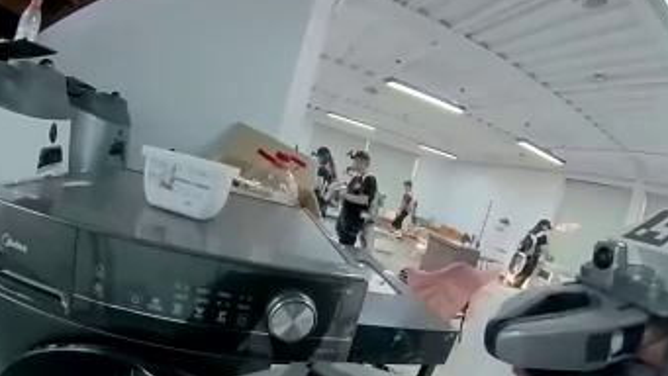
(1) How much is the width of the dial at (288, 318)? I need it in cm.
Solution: Maybe 6.6 cm.
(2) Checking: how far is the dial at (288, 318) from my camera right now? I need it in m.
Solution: It's roughly 0.360 m from the lens.
